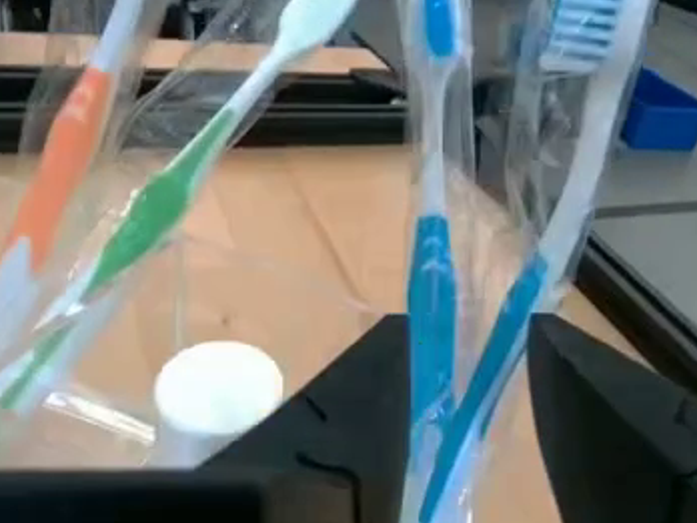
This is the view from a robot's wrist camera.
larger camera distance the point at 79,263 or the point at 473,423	the point at 79,263
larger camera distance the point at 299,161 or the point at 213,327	the point at 299,161
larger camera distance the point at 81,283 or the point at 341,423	the point at 81,283
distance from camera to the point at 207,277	0.289 meters
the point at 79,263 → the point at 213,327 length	0.099 meters
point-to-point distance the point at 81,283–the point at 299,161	0.236 meters
